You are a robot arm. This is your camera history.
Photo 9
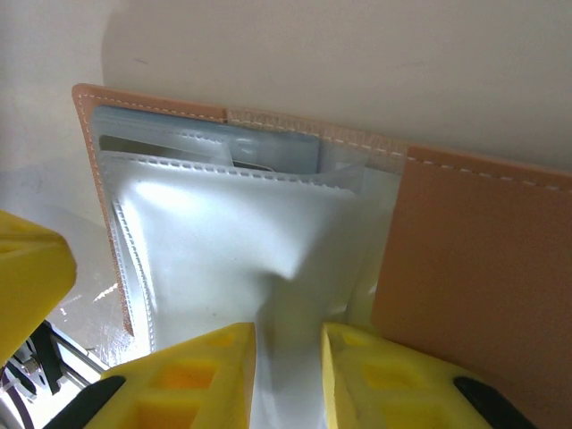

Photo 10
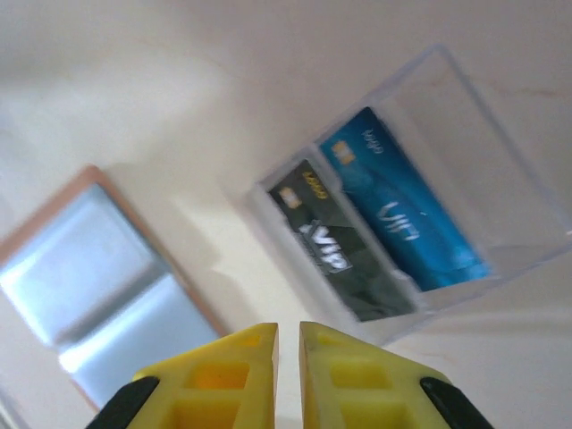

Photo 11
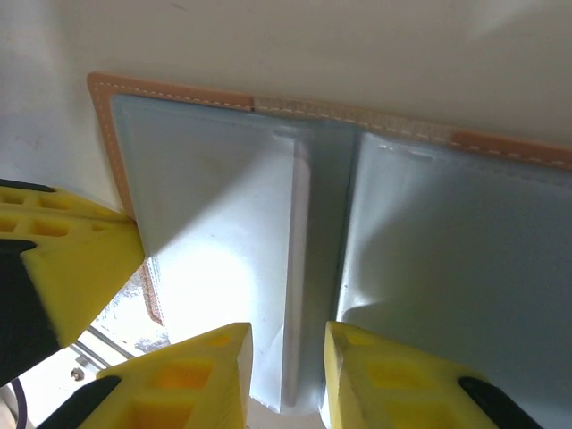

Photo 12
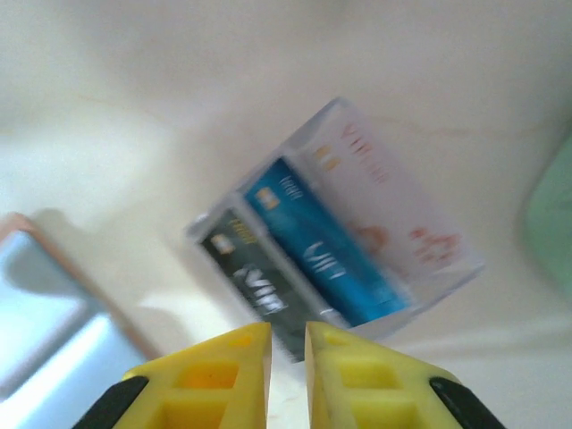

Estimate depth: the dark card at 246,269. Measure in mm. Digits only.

190

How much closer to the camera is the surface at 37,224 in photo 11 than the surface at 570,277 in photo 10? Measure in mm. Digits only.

95

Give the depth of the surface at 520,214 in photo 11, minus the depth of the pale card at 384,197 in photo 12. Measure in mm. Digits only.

-106

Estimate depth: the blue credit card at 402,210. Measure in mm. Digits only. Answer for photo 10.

165

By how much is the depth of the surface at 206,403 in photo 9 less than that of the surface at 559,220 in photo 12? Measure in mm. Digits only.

124

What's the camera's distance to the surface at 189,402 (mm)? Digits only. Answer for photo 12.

58

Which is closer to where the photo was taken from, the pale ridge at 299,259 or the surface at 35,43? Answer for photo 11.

pale ridge at 299,259

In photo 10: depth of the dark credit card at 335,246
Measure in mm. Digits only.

182

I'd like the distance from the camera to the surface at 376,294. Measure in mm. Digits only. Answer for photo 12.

168

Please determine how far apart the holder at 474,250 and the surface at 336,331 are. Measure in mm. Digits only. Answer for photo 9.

36

